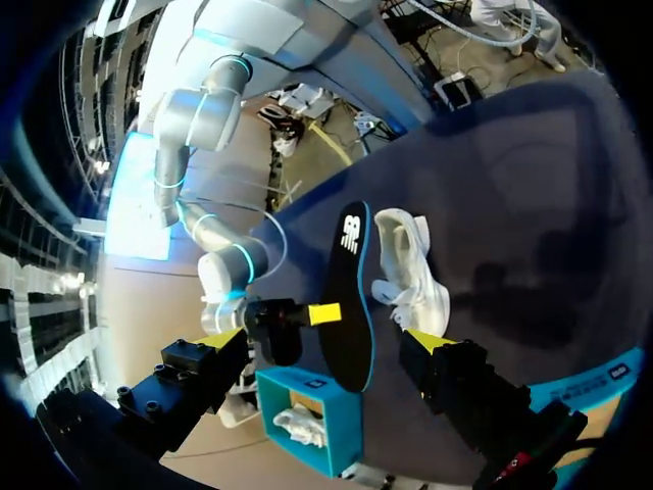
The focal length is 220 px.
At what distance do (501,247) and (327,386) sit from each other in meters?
0.544

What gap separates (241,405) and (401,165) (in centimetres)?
233.1

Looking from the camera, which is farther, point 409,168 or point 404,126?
point 404,126

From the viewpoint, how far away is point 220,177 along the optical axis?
2.125 m

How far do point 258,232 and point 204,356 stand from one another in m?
1.053

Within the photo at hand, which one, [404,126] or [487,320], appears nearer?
[487,320]

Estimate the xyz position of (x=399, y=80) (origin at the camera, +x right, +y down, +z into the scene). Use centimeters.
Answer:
(27.4, -62.4, 57.6)

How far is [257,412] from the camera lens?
169.6 centimetres

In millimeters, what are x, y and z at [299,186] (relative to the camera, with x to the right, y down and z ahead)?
(-267, -671, 2200)

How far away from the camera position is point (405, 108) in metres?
0.688

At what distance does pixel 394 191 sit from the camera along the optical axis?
0.514 metres

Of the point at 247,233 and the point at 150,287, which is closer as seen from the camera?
the point at 150,287

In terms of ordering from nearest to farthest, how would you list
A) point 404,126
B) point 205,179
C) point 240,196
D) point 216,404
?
point 216,404
point 404,126
point 205,179
point 240,196

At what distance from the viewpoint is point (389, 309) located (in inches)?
19.25

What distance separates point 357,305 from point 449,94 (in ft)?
3.833

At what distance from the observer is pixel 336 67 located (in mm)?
523

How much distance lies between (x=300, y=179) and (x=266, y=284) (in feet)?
5.120

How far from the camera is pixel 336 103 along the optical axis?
6.402 ft

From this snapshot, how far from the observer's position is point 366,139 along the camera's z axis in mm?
1167

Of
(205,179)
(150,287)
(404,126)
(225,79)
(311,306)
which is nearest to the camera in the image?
(311,306)

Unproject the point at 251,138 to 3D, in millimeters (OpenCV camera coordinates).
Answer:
(-980, -1492, 2494)

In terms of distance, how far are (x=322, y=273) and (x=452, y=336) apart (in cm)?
42.6

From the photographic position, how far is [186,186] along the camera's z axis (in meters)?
1.813
